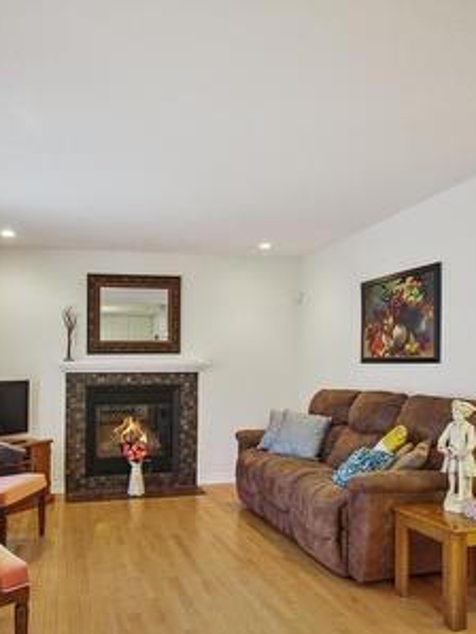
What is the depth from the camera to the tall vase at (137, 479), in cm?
542.8
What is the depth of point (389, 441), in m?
3.68
